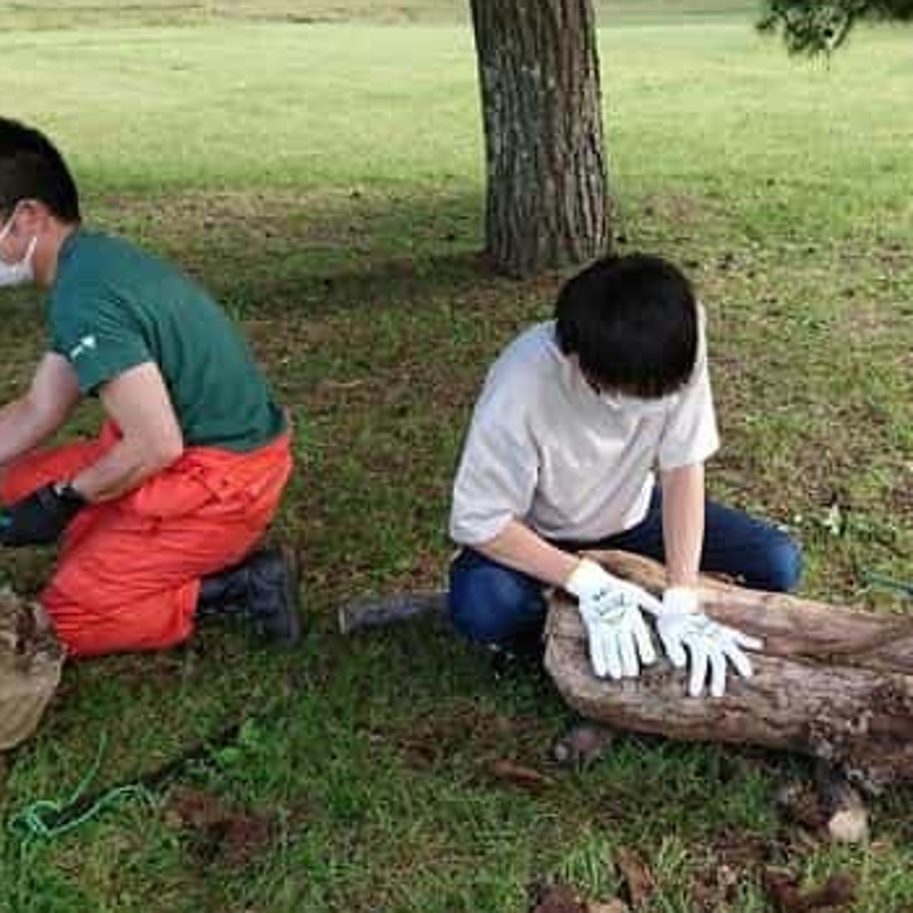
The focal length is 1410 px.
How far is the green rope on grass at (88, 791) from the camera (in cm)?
248.0
